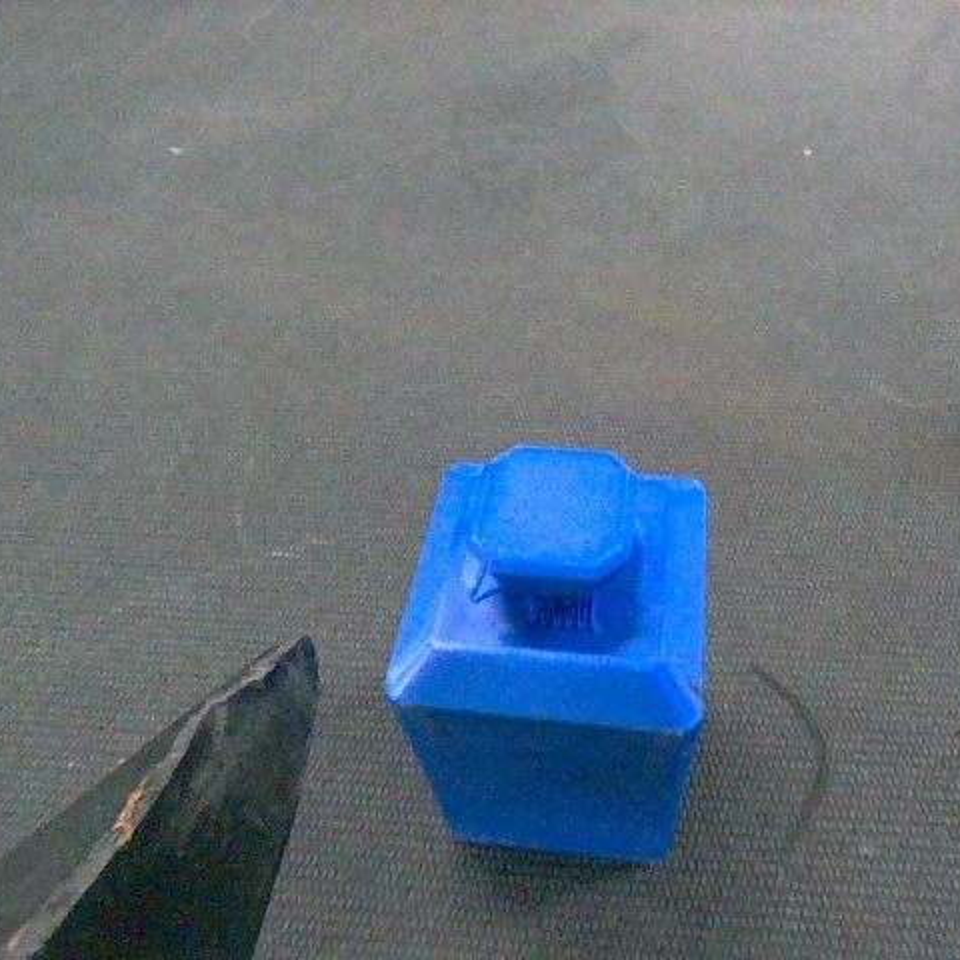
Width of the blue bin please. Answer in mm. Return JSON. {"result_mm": 45}
